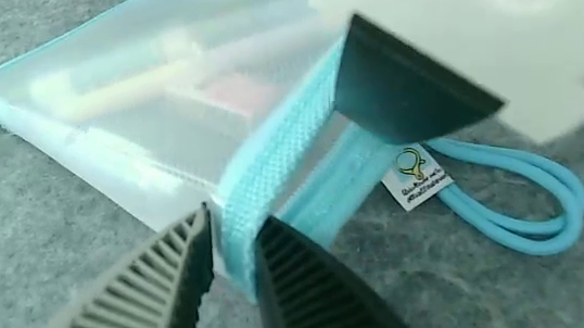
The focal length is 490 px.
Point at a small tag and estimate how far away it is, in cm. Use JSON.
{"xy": [417, 179], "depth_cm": 21.1}
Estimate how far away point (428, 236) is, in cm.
19.7
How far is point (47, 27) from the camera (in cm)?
33.8
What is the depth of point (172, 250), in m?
0.105
